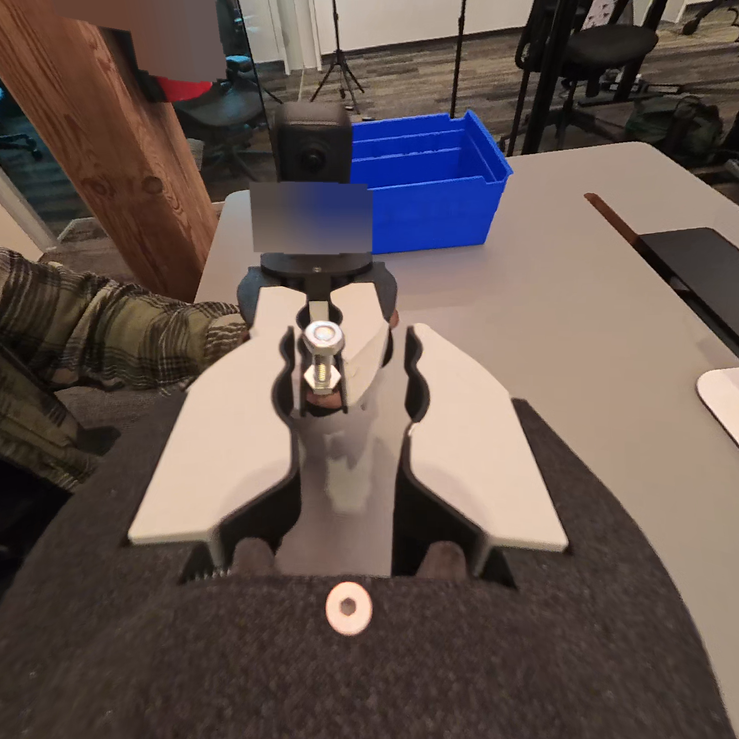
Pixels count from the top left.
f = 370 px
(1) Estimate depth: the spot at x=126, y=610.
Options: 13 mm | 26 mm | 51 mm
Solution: 51 mm
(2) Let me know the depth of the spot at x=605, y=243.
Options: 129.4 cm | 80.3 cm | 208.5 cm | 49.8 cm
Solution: 49.8 cm
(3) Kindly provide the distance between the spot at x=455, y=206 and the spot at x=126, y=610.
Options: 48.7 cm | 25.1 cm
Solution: 48.7 cm
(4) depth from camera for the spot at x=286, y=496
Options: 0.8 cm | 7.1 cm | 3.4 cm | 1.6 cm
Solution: 7.1 cm
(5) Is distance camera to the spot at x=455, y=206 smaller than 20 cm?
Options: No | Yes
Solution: No
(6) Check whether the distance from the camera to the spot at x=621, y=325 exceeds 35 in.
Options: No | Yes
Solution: No
